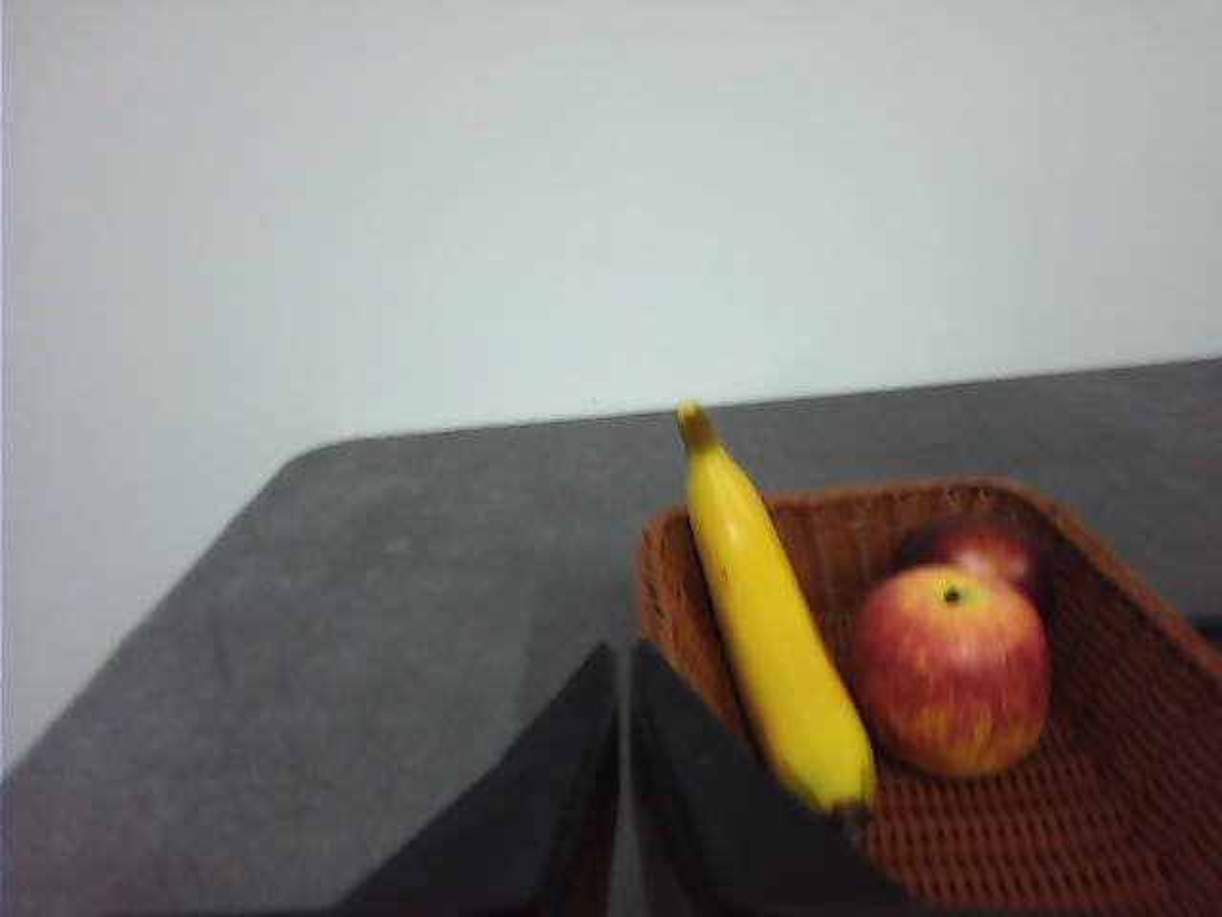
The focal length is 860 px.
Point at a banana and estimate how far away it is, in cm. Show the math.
Pixel: (772, 614)
Opposite edges: (718, 627), (803, 592)
Apparent size = sqrt((803 - 718)**2 + (627 - 592)**2) = 92 px
Actual size ~ 3.8 cm
Distance from the camera = focal length * actual size / apparent size = 860 * 3.8 / 92 = 35.5 cm
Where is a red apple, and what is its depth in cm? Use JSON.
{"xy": [948, 665], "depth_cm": 29.7}
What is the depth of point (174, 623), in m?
0.485
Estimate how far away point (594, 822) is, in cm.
9.5
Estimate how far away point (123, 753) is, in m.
0.386
